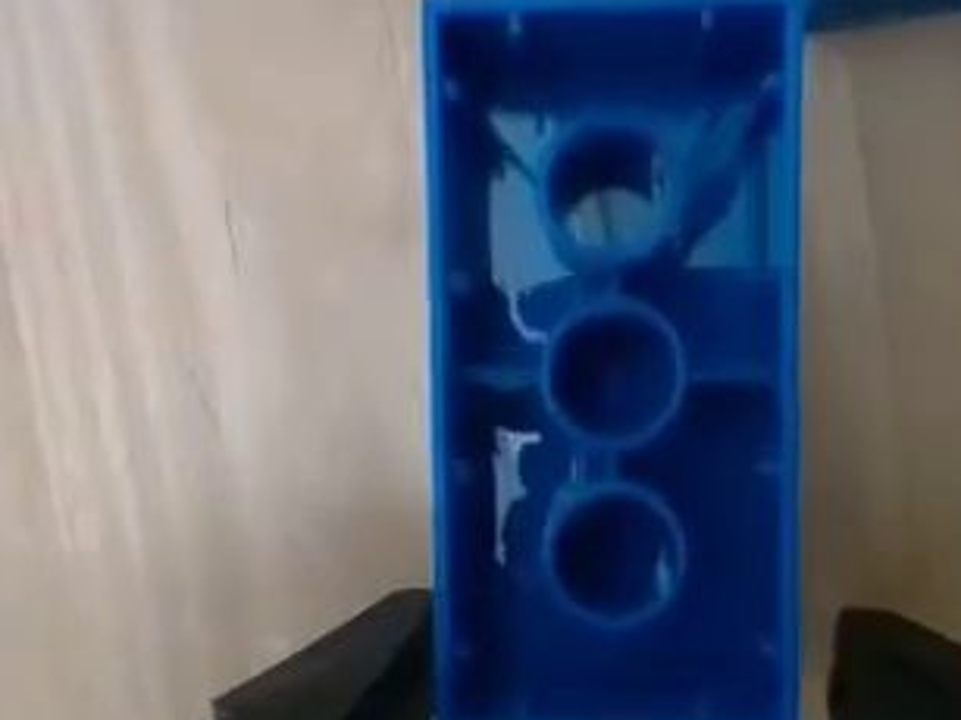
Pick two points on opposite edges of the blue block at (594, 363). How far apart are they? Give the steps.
Actual size ≈ 3.3 cm
Edges: (433, 363), (793, 363)
Size in pixels = 793 − 433 = 360 px
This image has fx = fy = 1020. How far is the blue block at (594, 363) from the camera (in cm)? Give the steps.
Depth = focal length × actual size / size in pixels = 1020 × 3.3 / 360 = 9.3 cm
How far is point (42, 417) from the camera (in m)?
0.114
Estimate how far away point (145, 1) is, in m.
0.110
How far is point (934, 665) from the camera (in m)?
0.087
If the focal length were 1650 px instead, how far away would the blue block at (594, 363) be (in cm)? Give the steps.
Depth = focal length × actual size / size in pixels = 1650 × 3.3 / 360 = 15.1 cm
